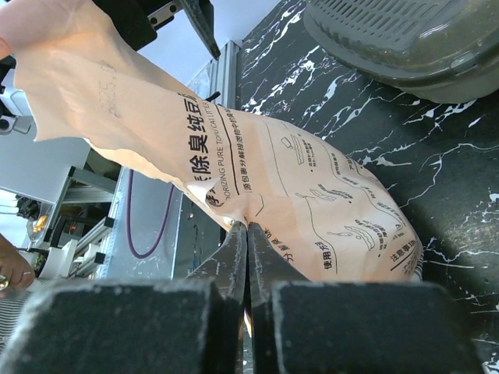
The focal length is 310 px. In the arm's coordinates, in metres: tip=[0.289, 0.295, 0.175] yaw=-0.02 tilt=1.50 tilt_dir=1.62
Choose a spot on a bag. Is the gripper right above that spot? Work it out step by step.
Bag: pixel (250, 167)
Going straight down, the gripper lands at: (248, 230)
Error right in the image ≈ -0.004 m
Error up in the image ≈ 0.044 m
Image right, in the arm's axes = (cos(yaw), sin(yaw)) = (cos(-0.02), sin(-0.02)) = (1.000, -0.020)
Image up, in the arm's axes = (-sin(yaw), cos(yaw)) = (0.020, 1.000)
Move = error right * image right + error up * image up = -0.004 * (1.000, -0.020) + 0.044 * (0.020, 1.000) = (-0.003, 0.044) m
Goal = tip + move = (0.289, 0.295) + (-0.003, 0.044) = (0.286, 0.339) m
Distance to move = sqrt((-0.003)^2 + 0.044^2) = 0.044 m
Lined up (within 0.02 m)? 0.044 >= 0.02, so no
